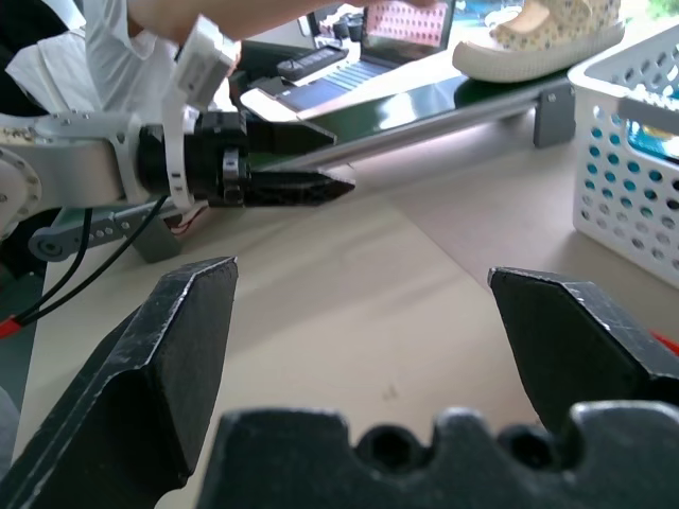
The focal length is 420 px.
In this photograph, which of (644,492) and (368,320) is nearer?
(644,492)

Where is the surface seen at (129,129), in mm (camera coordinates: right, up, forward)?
(-133, 79, 273)

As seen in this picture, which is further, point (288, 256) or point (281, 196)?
point (288, 256)

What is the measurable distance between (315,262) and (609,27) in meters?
0.366

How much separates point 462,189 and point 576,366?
391mm

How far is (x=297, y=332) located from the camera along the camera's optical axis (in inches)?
13.55

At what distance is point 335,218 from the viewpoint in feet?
1.451

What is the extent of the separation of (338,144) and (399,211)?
0.103m

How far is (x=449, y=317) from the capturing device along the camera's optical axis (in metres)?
0.325

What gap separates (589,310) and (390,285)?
292 millimetres

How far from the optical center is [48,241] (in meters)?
0.379

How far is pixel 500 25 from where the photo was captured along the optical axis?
0.422m

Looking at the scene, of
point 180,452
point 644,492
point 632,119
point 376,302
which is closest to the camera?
point 644,492

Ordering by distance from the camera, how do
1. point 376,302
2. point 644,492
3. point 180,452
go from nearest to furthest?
1. point 644,492
2. point 180,452
3. point 376,302

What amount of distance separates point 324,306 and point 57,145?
220 mm

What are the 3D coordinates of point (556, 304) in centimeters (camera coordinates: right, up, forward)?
(4.0, -1.0, 7.6)

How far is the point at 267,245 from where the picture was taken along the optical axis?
0.435 metres

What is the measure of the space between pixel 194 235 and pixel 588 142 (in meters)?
0.380

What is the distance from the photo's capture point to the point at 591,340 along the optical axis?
0.067m

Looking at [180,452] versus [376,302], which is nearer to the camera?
[180,452]

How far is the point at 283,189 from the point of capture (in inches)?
11.60

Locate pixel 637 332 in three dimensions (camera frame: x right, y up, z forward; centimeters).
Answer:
(4.7, -1.3, 6.5)

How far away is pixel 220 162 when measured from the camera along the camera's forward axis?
0.925 feet
